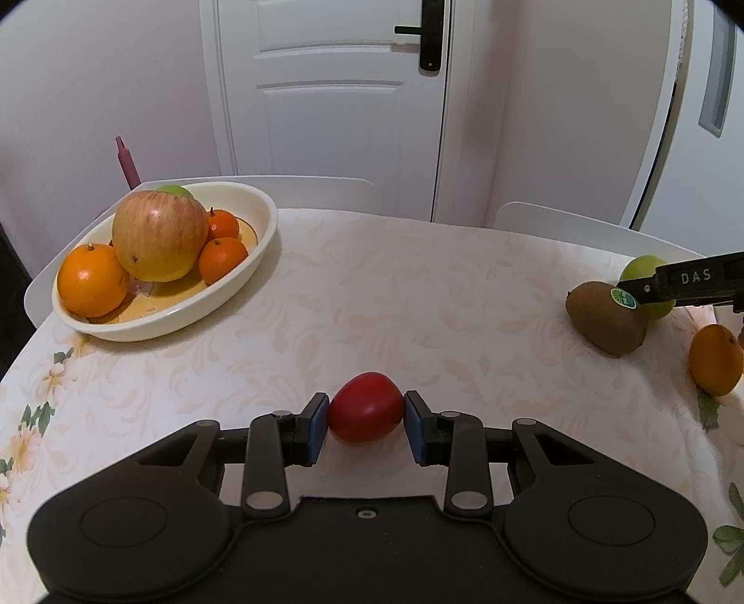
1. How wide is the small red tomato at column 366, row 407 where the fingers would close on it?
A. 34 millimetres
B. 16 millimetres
A.
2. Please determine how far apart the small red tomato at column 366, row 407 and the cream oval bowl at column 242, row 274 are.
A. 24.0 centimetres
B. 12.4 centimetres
B.
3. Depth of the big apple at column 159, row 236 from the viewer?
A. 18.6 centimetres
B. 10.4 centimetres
A.
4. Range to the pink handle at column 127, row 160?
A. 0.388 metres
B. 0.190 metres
A.
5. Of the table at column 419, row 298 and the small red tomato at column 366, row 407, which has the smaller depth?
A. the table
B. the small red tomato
B.
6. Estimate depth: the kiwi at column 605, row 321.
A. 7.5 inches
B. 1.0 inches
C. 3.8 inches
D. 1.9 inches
A.
